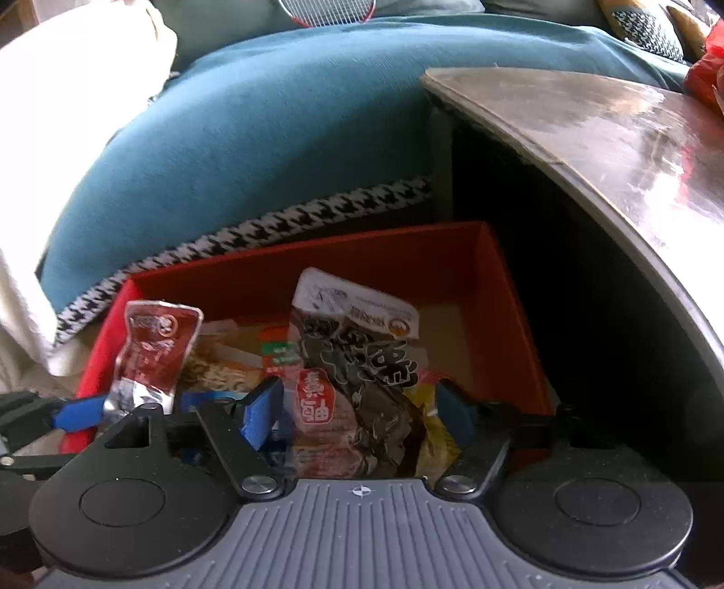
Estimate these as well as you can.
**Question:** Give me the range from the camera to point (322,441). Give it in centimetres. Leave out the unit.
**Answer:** 16.6

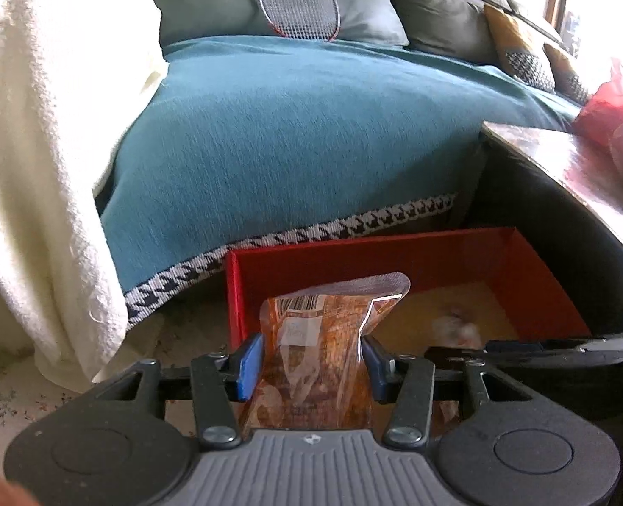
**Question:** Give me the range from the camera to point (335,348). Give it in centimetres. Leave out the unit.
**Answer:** 12.8

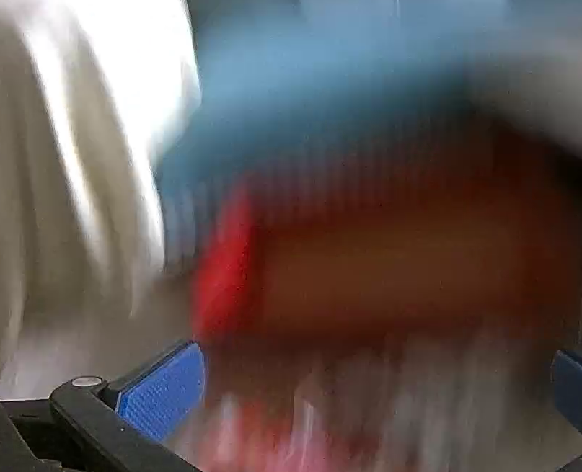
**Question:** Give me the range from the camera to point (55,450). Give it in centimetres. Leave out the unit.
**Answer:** 8.3

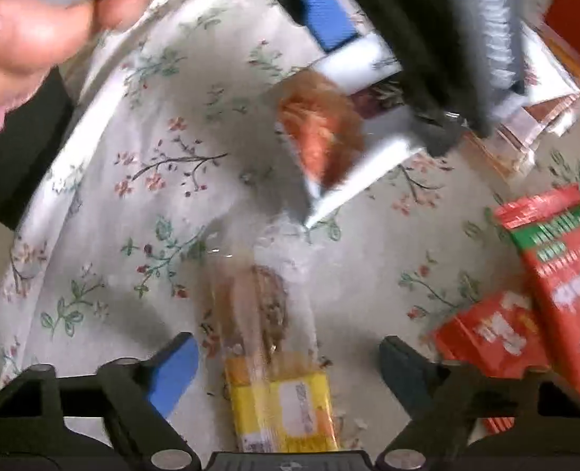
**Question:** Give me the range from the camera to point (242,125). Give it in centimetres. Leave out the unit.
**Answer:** 19.6

